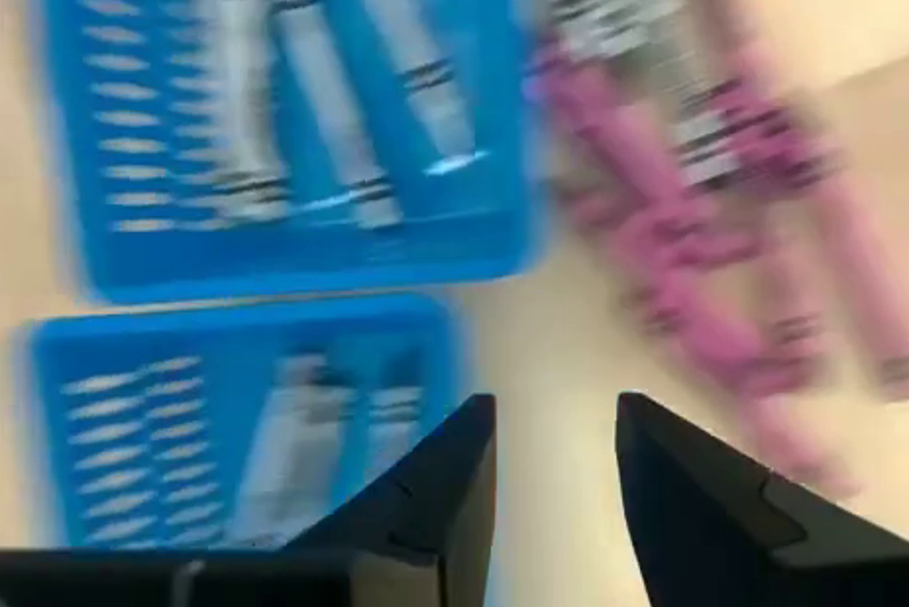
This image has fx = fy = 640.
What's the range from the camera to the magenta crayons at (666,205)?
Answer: 0.180 m
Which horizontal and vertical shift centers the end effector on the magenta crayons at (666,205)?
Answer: right: 0.036 m; up: 0.019 m
